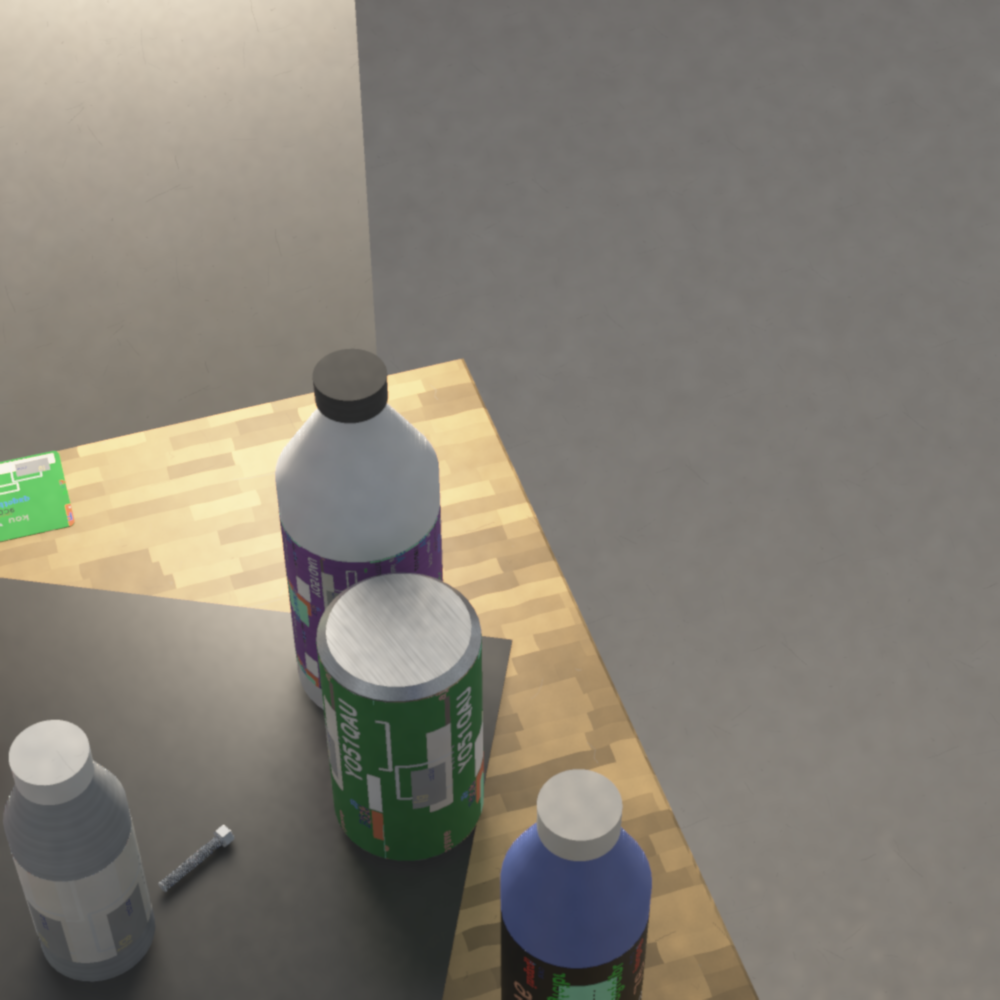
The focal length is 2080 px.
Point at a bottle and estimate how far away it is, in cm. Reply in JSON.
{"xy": [353, 497], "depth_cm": 84.8}
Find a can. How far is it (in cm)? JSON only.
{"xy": [403, 714], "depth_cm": 81.5}
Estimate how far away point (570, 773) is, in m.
0.74
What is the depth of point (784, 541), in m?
2.25
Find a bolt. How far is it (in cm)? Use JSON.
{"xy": [198, 856], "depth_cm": 89.2}
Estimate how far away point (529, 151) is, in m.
2.71
